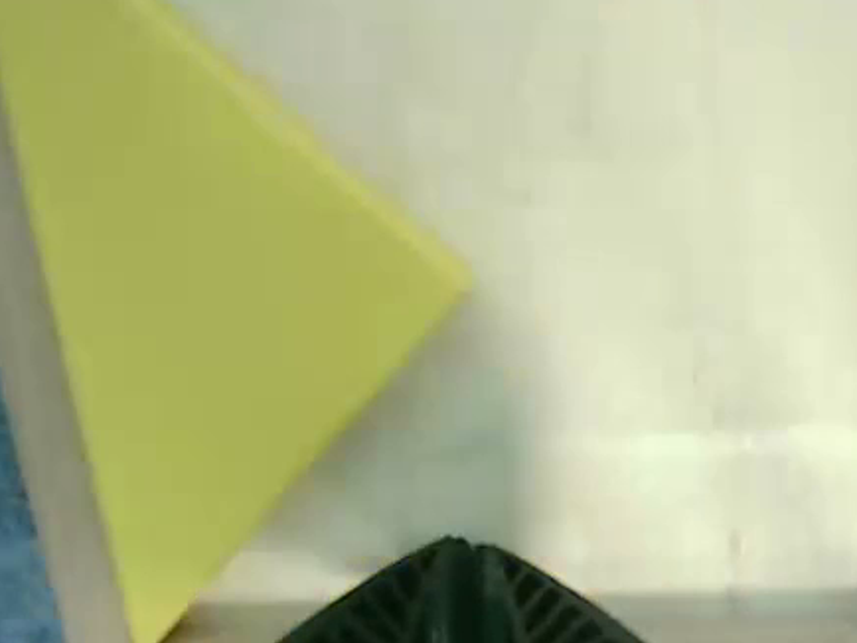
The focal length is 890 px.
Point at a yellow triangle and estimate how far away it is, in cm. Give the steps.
Position in the image: (241, 294)
Edge pixels: (49, 290), (391, 209)
Size in pixels = sqrt((391 - 49)**2 + (290 - 209)**2) = 351 px
Physical size ~ 4.2 cm
Distance = focal length * physical size / size in pixels = 890 * 4.2 / 351 = 10.6 cm
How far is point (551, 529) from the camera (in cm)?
11.9
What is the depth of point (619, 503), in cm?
11.7
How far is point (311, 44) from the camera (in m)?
0.102
